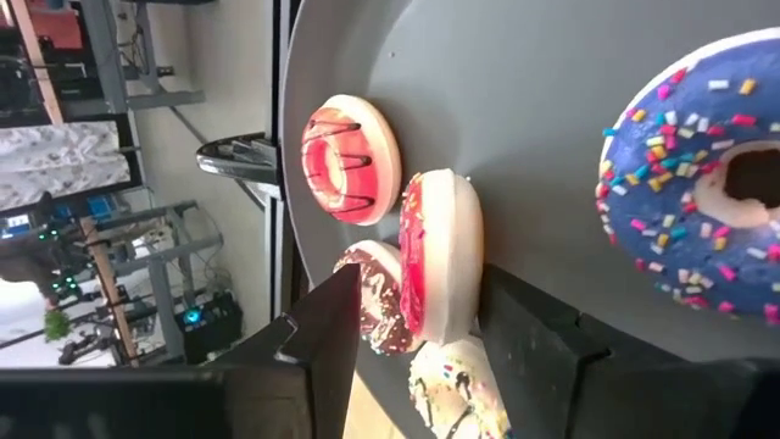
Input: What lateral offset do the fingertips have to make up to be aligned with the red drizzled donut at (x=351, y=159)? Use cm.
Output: 2.3 to the left
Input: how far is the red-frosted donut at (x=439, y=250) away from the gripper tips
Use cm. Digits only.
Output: 1.3
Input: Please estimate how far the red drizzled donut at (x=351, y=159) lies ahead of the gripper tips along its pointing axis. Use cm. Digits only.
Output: 4.1
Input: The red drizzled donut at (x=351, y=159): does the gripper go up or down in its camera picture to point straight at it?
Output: up
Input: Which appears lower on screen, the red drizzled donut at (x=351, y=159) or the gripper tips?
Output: the gripper tips
